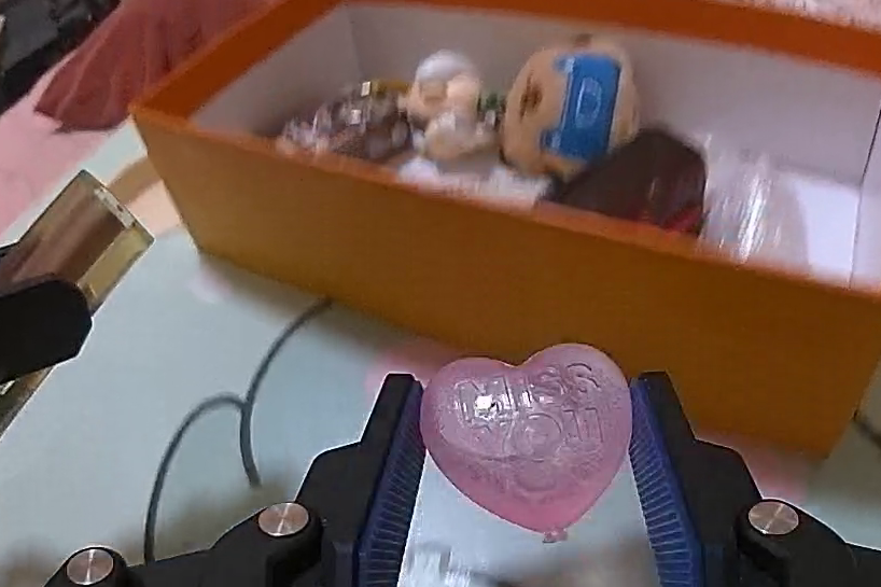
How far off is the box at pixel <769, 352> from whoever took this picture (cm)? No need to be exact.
About 14 cm.
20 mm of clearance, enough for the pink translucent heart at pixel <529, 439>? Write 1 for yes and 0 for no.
0
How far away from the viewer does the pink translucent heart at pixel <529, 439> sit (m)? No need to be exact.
It's 0.11 m away.
